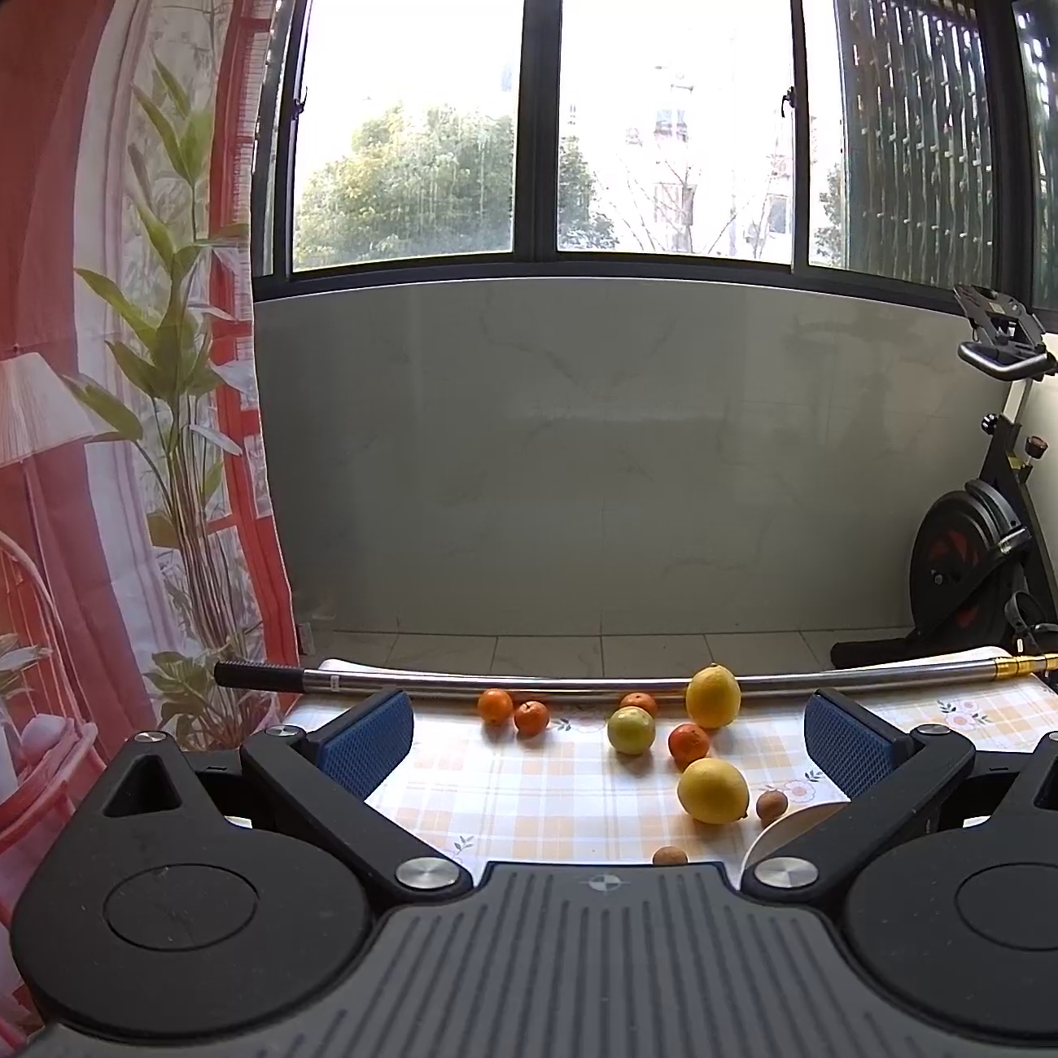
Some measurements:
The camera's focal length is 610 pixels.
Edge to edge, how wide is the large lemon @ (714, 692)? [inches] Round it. 2
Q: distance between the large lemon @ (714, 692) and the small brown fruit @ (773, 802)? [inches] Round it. 6
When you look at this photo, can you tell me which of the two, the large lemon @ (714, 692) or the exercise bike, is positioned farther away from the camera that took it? exercise bike
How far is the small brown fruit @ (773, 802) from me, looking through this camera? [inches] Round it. 19
